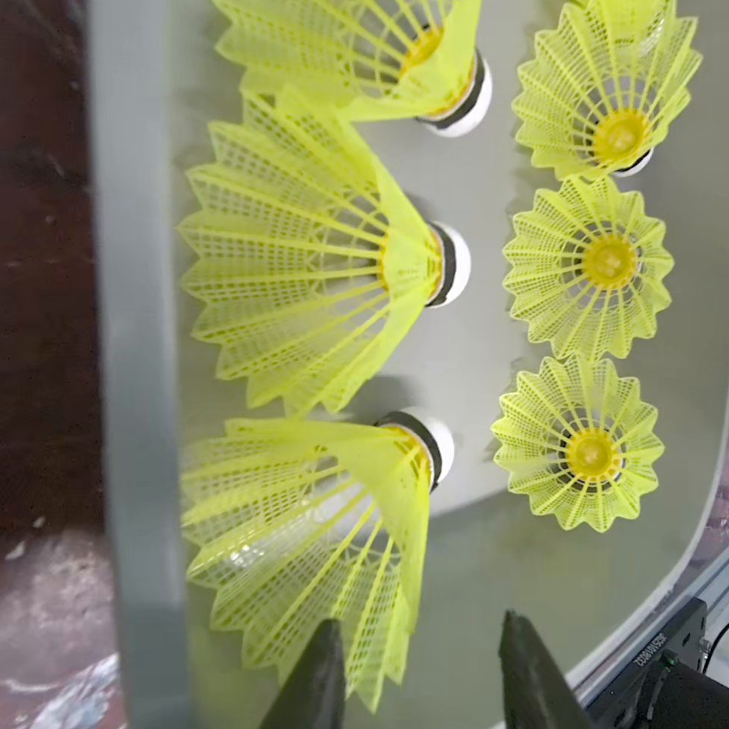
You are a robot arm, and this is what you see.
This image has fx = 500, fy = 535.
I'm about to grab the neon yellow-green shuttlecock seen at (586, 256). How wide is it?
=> Just about 6.0 cm.
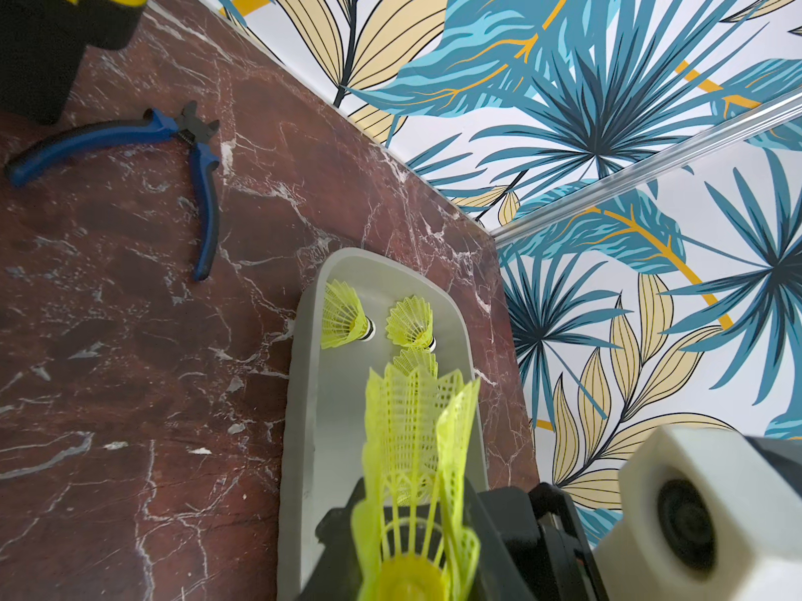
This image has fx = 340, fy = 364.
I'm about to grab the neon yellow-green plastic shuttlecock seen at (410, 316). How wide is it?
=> Just about 6.0 cm.
